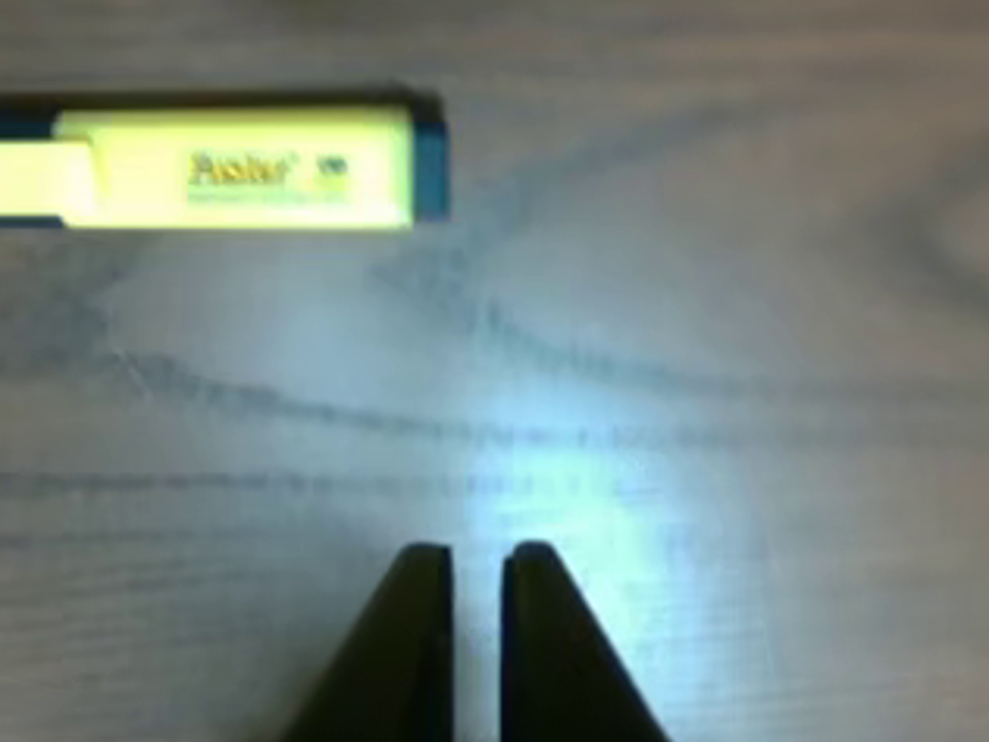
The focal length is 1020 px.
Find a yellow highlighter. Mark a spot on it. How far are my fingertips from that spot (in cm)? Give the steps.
Where the fingertips would meet: at (460, 596), depth ≈ 9.5 cm
Yellow highlighter: at (167, 167), depth ≈ 21.3 cm
Forward = object depth - fingertip depth = 21.3 - 9.5 = 11.8 cm
Right of the fingertips ≈ -6.3 cm
Down from the fingertips ≈ -4.8 cm
Total distance = √(forward² + right² + down²) = √(11.8² + (-6.3)² + (-4.8)²) = 14.2 cm
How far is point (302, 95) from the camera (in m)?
0.22
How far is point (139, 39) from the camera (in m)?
0.22
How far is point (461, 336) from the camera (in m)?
0.24
